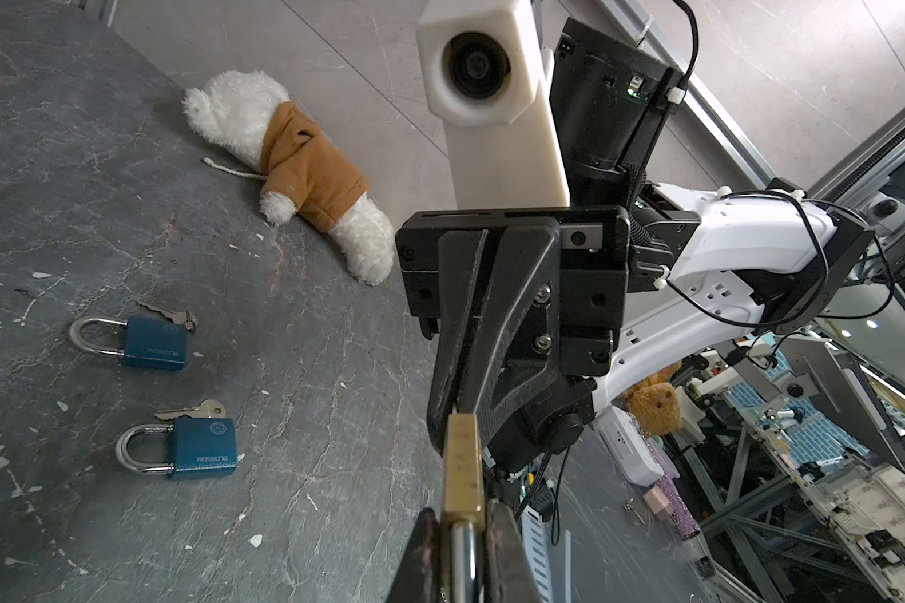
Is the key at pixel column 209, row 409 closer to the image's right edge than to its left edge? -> no
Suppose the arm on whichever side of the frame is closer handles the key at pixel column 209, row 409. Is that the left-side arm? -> yes
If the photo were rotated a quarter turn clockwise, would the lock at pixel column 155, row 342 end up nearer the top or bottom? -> top
